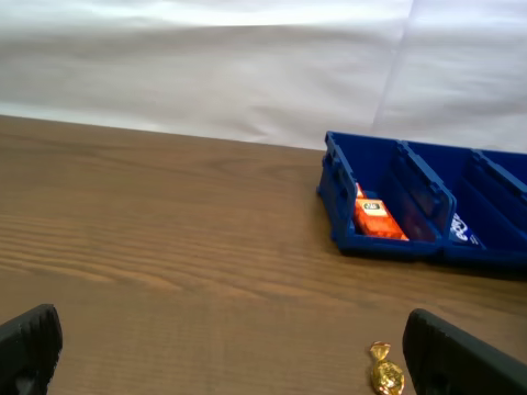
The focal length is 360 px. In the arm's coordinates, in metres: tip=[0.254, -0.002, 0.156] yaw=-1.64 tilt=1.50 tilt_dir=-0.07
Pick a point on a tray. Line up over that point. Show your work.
Tray: at (430, 209)
Going straight down, the gripper lands: below the image
Offset right in the image ≈ 0.207 m
Offset up in the image ≈ 0.258 m
Image right, in the arm's axes = (cos(yaw), sin(yaw)) = (cos(-1.64), sin(-1.64)) = (-0.069, -0.998)
Image up, in the arm's axes = (-sin(yaw), cos(yaw)) = (0.998, -0.069)
Move = offset right * image right + offset up * image up = 0.207 * (-0.069, -0.998) + 0.258 * (0.998, -0.069) = (0.243, -0.224) m
New position = tip + move = (0.254, -0.002) + (0.243, -0.224) = (0.497, -0.226) m
Distance to move = sqrt(0.243^2 + (-0.224)^2) = 0.330 m
Lined up before the move (within 0.02 m)? 0.330 >= 0.02, so no
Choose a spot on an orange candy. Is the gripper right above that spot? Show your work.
Orange candy: at (377, 219)
Going straight down, the gripper lands: below the image
Offset right in the image ≈ 0.161 m
Offset up in the image ≈ 0.266 m
Image right, in the arm's axes = (cos(yaw), sin(yaw)) = (cos(-1.64), sin(-1.64)) = (-0.069, -0.998)
Image up, in the arm's axes = (-sin(yaw), cos(yaw)) = (0.998, -0.069)
Move = offset right * image right + offset up * image up = 0.161 * (-0.069, -0.998) + 0.266 * (0.998, -0.069) = (0.254, -0.179) m
New position = tip + move = (0.254, -0.002) + (0.254, -0.179) = (0.508, -0.181) m
Distance to move = sqrt(0.254^2 + (-0.179)^2) = 0.311 m
Lined up (within 0.02 m)? 0.311 >= 0.02, so no
